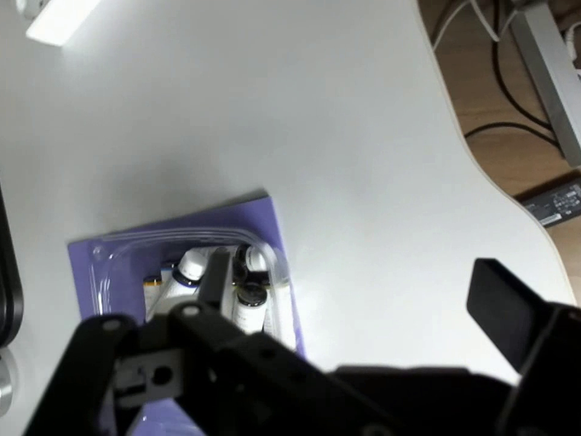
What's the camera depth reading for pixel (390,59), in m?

The camera is 0.326 meters from pixel (390,59).

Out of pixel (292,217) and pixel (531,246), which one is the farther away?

pixel (292,217)

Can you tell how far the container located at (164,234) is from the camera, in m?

It's 0.413 meters away.

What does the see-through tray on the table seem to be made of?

Clear plastic

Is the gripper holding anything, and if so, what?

The gripper doesn't appear to be holding anything; its jaws look open and empty.

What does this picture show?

A black robotic gripper is seen over a white table, where a clear tray of small bottles sits on a purple sheet, with cables and a wooden floor visible beyond the table's edge.

